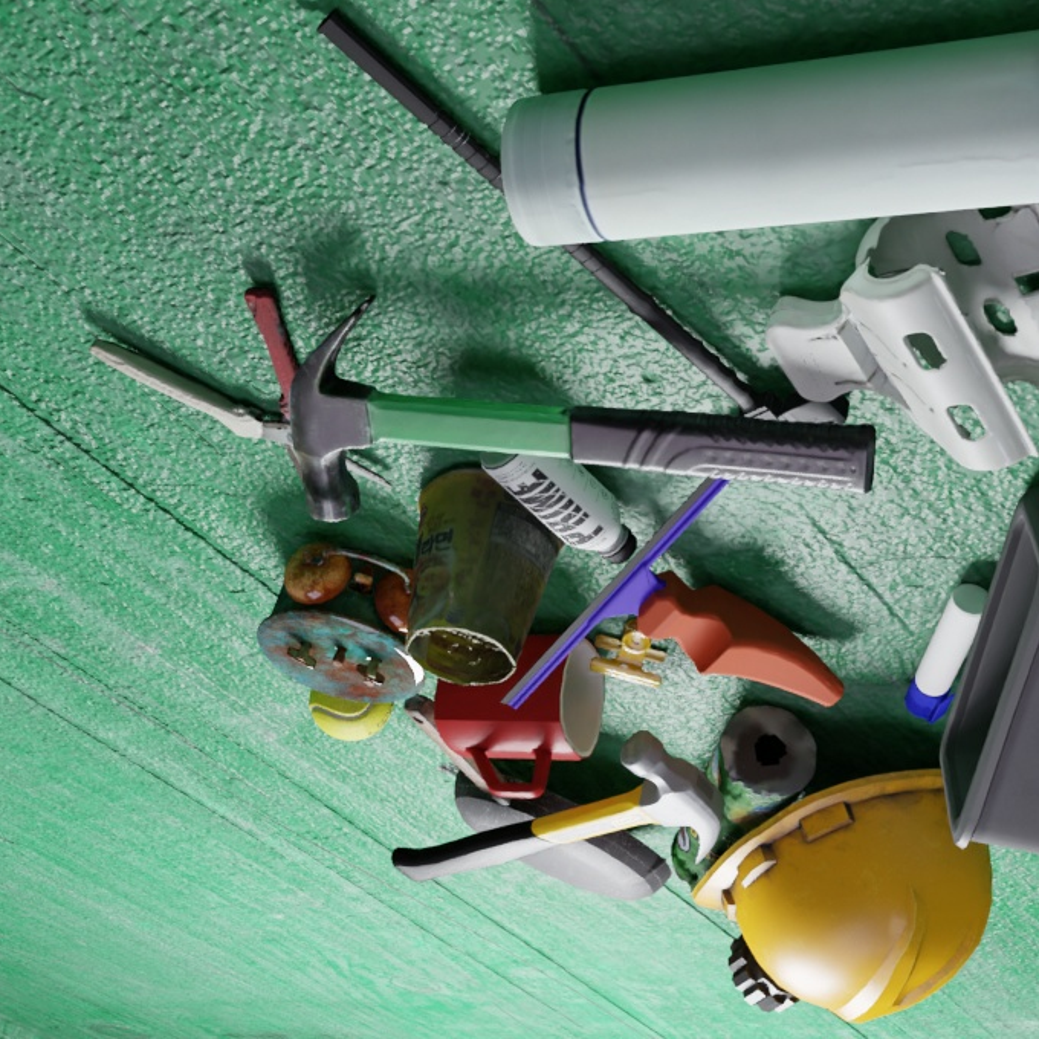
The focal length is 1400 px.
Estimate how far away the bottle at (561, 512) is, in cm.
83.0
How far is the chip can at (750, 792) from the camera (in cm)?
108.1
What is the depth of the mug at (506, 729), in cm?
98.9
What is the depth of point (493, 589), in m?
0.812
